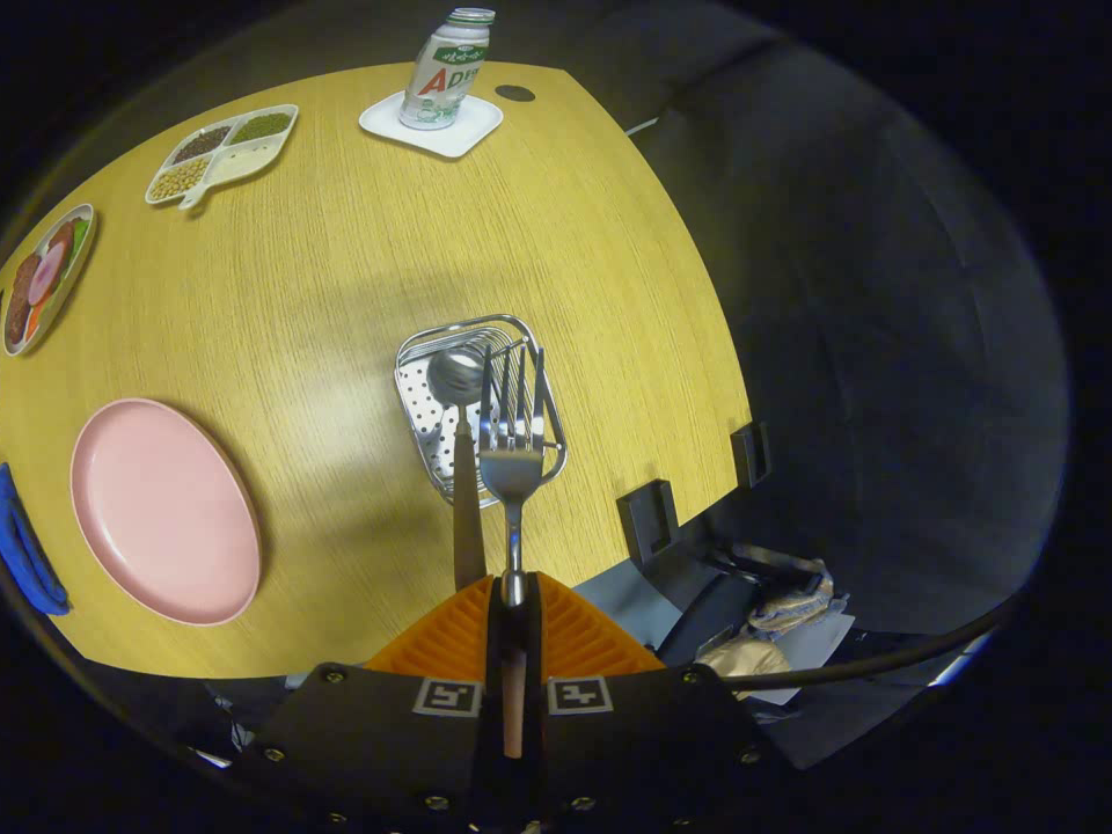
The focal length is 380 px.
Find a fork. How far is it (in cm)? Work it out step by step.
Position in the image: (513, 490)
Endpoints: (481, 472), (541, 474)
Size in the image = √((541 − 481)² + (474 − 472)²) = 60 px
Actual size ≈ 2.3 cm
Distance from the camera = focal length × actual size / size in the image = 380 × 2.3 / 60 = 14.6 cm
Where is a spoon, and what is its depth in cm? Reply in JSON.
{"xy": [456, 363], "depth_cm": 26.5}
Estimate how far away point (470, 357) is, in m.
0.269
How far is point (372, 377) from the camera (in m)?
0.264
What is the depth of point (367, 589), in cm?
26.0
